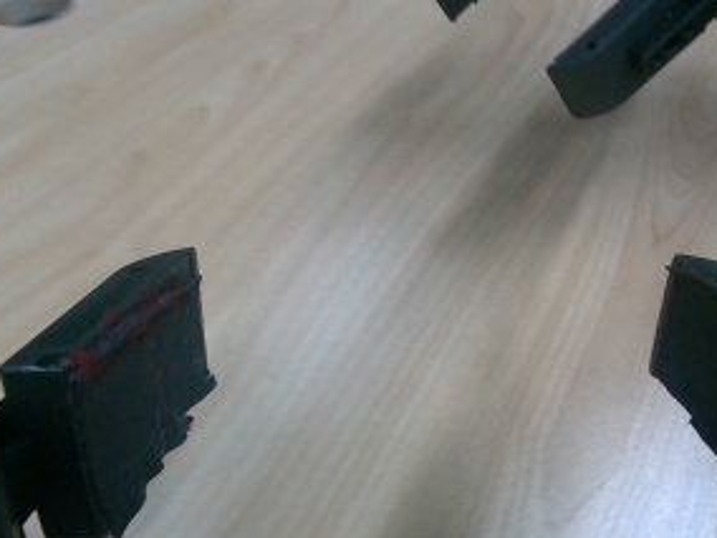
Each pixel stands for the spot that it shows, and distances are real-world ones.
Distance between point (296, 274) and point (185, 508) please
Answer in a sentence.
The distance separating point (296, 274) and point (185, 508) is roughly 91 millimeters.
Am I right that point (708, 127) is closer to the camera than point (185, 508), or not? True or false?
False.
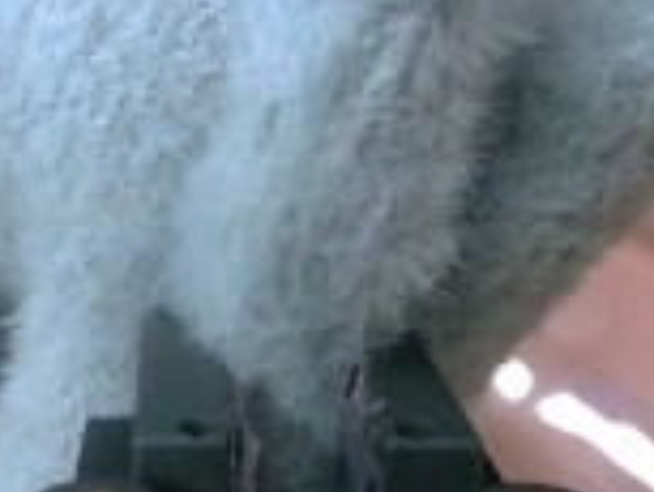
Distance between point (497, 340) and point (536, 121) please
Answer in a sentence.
The distance separating point (497, 340) and point (536, 121) is roughly 23 millimeters.
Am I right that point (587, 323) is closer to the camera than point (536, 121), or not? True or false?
False.
